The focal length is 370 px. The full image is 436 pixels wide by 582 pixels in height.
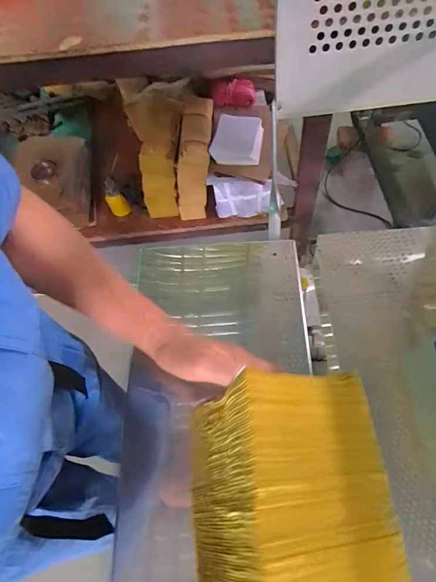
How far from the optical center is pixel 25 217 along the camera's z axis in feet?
1.217

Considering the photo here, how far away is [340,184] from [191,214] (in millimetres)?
835

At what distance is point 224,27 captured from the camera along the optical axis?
647 mm

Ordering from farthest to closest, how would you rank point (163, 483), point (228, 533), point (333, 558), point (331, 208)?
point (331, 208) → point (163, 483) → point (228, 533) → point (333, 558)

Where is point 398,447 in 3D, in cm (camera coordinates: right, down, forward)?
(37.2, 32.0, 72.7)

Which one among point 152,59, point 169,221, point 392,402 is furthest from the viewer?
point 169,221

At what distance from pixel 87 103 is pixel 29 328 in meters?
1.312

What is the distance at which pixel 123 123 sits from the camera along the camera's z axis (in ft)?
4.399

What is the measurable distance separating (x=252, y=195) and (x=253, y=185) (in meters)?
0.034

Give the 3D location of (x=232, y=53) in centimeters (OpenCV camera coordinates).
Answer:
(2.9, -43.9, 68.2)

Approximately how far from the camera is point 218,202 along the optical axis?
41.88 inches

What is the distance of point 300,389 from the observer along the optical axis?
302mm

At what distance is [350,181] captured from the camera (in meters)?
1.557

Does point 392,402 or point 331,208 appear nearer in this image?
point 392,402

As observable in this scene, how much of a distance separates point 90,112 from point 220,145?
64.8 cm

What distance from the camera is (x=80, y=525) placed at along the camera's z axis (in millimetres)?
442

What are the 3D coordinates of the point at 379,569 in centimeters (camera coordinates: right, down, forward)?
(11.8, 20.2, 25.8)

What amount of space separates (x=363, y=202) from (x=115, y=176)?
105.2cm

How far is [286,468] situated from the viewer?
0.885 ft

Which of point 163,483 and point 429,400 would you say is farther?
point 163,483

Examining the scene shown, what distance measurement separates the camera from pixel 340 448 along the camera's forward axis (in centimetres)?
29.3

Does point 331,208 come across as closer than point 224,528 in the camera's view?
No

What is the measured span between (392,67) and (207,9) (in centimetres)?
33.6
